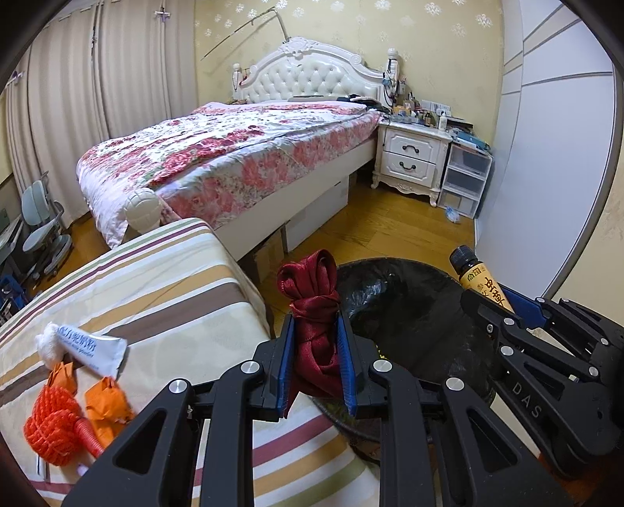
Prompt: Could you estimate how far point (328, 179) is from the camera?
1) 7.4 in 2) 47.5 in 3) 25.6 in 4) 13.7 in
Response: 2)

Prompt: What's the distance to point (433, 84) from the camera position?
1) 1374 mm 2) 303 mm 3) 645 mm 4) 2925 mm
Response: 1)

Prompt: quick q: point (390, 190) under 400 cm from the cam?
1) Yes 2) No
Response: 1)

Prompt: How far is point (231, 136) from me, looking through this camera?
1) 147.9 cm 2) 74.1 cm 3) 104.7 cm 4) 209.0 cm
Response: 2)

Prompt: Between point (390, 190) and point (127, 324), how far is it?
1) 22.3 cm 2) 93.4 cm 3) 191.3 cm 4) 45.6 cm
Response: 3)

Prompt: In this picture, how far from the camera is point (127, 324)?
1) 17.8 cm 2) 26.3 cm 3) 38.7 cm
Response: 1)

